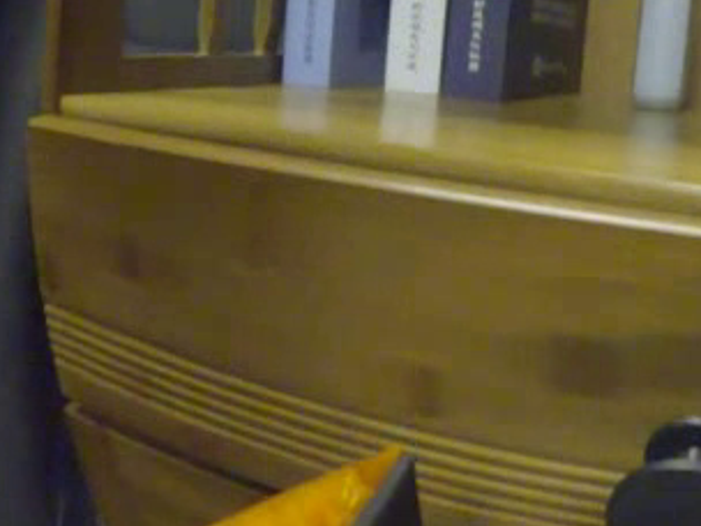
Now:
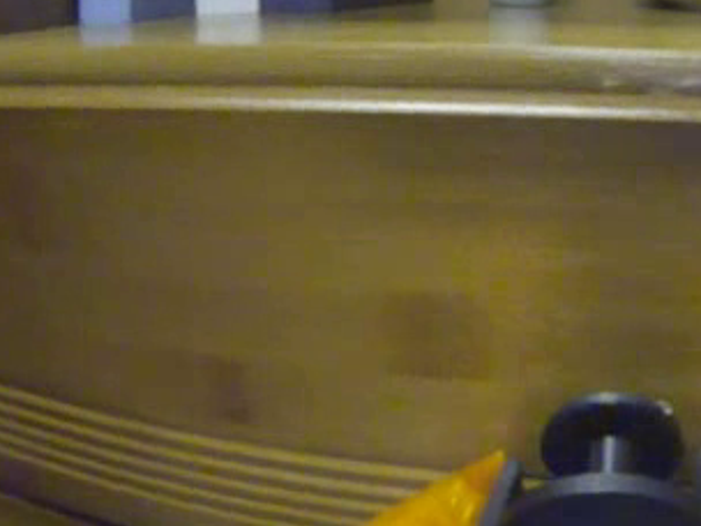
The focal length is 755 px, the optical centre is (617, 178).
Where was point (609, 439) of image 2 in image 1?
[693, 450]
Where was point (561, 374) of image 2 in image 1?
[662, 403]
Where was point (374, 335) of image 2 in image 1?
[542, 367]
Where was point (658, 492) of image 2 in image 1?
out of view
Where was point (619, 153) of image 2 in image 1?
out of view
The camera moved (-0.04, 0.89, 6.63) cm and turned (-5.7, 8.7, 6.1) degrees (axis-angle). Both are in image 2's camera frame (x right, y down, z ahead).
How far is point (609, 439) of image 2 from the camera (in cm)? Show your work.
Match in image 1: (693, 450)
Lens distortion: too large to triangulate
Depth ≈ 12.9 cm
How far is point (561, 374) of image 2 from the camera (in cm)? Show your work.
Match in image 1: (662, 403)
Lens distortion: too large to triangulate
Depth ≈ 13.4 cm
